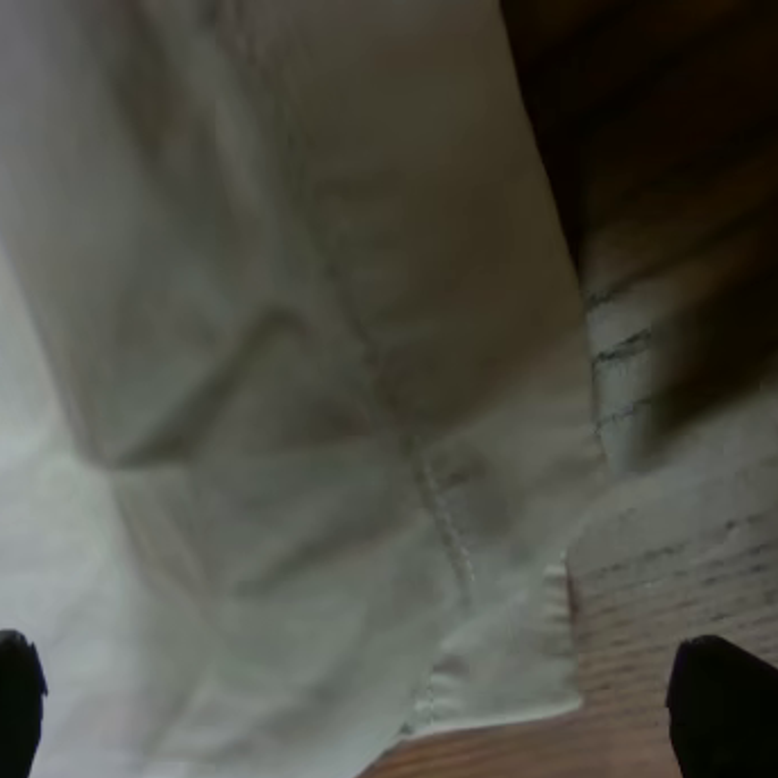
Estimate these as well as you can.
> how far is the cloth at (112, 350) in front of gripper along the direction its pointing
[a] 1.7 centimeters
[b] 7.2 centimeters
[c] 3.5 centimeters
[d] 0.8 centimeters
c
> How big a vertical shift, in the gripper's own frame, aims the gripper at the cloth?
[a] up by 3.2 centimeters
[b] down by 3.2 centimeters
a
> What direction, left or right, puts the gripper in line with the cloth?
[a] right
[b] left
b
